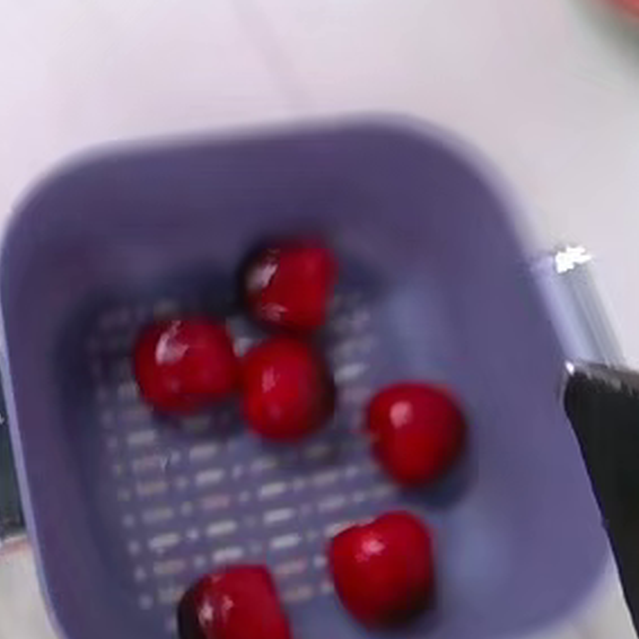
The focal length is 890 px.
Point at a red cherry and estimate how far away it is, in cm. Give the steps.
Position in the image: (412, 421)
Edges: (393, 384), (439, 474)
Span in the image = √((439 - 393)² + (474 - 384)²) = 101 px
Real span ≈ 2.9 cm
Distance from the camera = focal length × real span / span in the image = 890 × 2.9 / 101 = 25.6 cm
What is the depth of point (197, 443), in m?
0.261
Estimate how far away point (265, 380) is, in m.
0.249
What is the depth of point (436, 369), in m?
0.271
